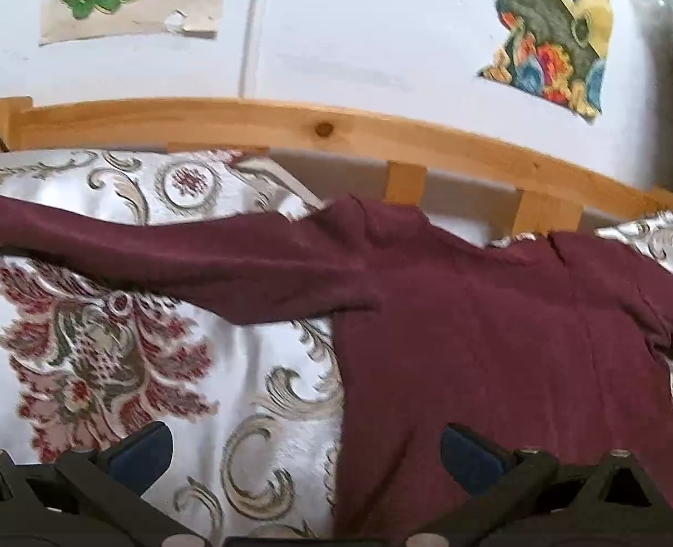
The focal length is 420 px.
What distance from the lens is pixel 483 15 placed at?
1.609 ft

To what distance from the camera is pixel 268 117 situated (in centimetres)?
45.2

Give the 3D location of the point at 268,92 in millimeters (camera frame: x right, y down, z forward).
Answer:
(-84, -237, 501)

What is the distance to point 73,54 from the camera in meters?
0.424

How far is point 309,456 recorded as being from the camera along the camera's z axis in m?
0.239

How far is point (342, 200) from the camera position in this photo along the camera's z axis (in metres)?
0.450

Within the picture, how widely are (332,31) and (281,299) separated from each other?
370mm

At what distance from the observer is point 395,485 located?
21.0 centimetres

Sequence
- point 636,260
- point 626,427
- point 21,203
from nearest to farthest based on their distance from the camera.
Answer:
point 21,203 → point 626,427 → point 636,260

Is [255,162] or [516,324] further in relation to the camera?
[255,162]

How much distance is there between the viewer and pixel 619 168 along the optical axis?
1.982 feet

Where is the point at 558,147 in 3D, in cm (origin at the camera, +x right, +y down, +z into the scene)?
(35.4, -21.0, 58.0)

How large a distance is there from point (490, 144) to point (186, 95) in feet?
1.286

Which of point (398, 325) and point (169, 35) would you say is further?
point (169, 35)

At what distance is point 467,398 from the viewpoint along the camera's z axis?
27.8 centimetres

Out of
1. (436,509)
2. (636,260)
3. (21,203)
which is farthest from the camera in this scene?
(636,260)

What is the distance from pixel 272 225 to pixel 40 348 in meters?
0.234

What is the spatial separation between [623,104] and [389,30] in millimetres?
433

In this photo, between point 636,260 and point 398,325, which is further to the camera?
point 636,260

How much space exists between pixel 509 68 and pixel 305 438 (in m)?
0.567

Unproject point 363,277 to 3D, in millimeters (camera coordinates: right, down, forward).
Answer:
(25, 3, 391)

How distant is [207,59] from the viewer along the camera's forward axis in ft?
1.542

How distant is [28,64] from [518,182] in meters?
0.697
